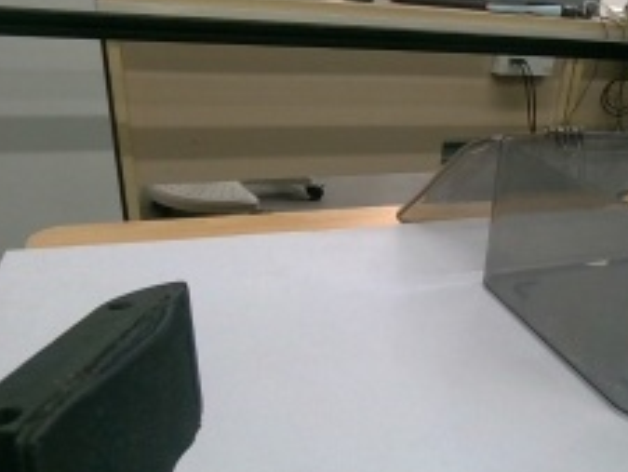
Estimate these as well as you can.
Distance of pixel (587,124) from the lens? About 1645 mm.
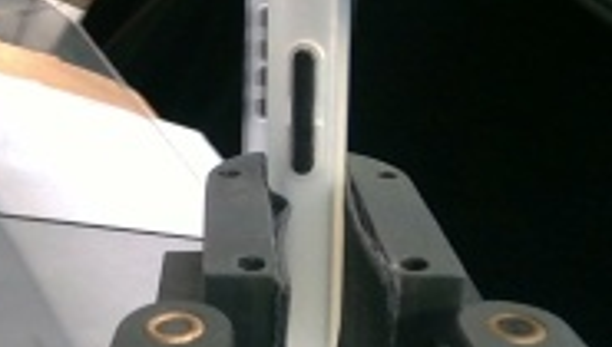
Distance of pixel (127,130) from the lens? About 544 mm.
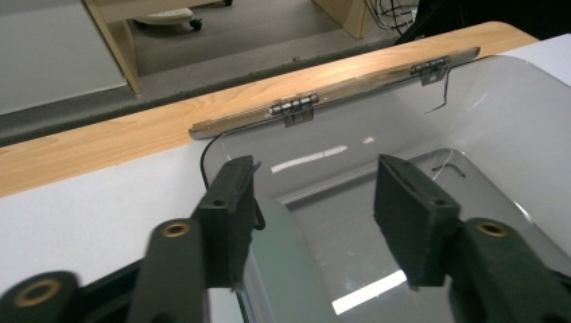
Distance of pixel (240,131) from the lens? About 168 mm.
